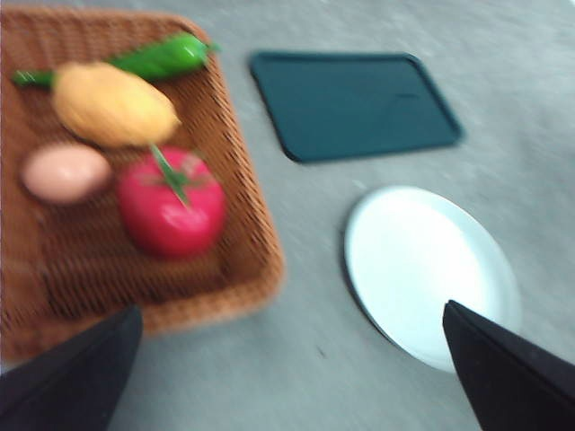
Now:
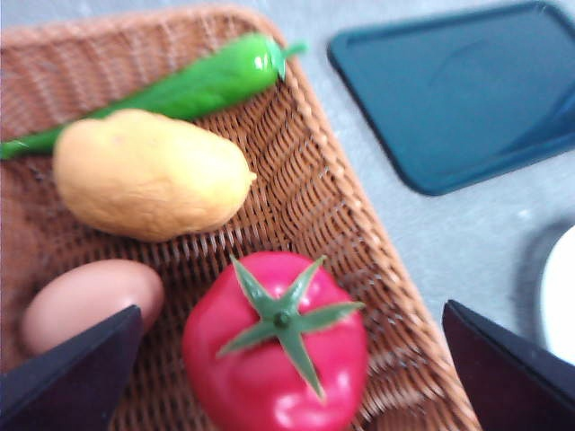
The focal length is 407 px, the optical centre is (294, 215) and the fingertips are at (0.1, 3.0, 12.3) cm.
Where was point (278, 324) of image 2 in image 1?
[174, 182]
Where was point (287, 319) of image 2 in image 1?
[179, 180]
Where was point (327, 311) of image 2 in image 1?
[201, 180]
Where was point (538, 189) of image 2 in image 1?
[373, 173]
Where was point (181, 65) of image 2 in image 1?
[141, 47]
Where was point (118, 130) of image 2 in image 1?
[95, 72]
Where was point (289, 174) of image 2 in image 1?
[202, 124]
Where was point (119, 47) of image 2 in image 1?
[101, 28]
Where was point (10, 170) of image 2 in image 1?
[21, 94]
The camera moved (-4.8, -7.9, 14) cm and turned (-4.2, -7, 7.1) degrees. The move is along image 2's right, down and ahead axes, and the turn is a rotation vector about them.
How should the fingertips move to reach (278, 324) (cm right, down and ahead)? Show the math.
Match in image 1: (174, 182)
Lens distortion: small
With the camera's turn undone = (174, 182) rotated by (4.2, 7, -7.1) degrees = (221, 165)
Parallax in y = 165 - 324 = -159 px
Pixels from centre = 165 - 215 = -50 px
Depth = (focal length × move down - pixels from centre × move ahead) / parallax = (407 × (-7.9) - (-50) × 14) / (-159) = (-3215.3 - (-700)) / (-159) = -2515.3 / (-159) = 15.8 cm
Right of the camera = (x - centre x) × depth / focal length = (278 - 294) × 15.8 / 407 = -0.6 cm
Down from the camera = (y - centre y) × depth / focal length = (324 - 215) × 15.8 / 407 = 4.2 cm
Offset = (right, down, depth) - fingertips = (-0.6, 4.2, 15.8) - (0.1, 3.0, 12.3) = (-0.7, 1.2, 3.5) cm
Between the fingers? no
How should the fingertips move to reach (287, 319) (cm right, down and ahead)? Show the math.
Match in image 1: (179, 180)
Lens distortion: small
With the camera's turn undone = (179, 180) rotated by (4.2, 7, -7.1) degrees = (225, 162)
Parallax in y = 162 - 319 = -157 px
Pixels from centre = 162 - 215 = -53 px
Depth = (focal length × move down - pixels from centre × move ahead) / parallax = (407 × (-7.9) - (-53) × 14) / (-157) = (-3215.3 - (-742)) / (-157) = -2473.3 / (-157) = 15.8 cm
Right of the camera = (x - centre x) × depth / focal length = (287 - 294) × 15.8 / 407 = -0.3 cm
Down from the camera = (y - centre y) × depth / focal length = (319 - 215) × 15.8 / 407 = 4.0 cm
Offset = (right, down, depth) - fingertips = (-0.3, 4.0, 15.8) - (0.1, 3.0, 12.3) = (-0.4, 1.0, 3.5) cm
Between the fingers? no
